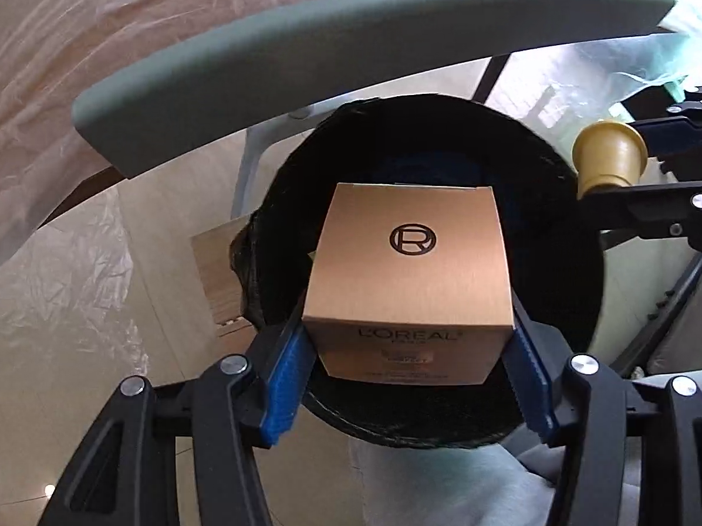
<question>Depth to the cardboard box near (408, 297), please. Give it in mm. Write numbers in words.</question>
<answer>ninety-two millimetres</answer>
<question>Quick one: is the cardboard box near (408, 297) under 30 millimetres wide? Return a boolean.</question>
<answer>false</answer>
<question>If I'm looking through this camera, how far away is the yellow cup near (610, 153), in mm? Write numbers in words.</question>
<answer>one hundred thirty-four millimetres</answer>
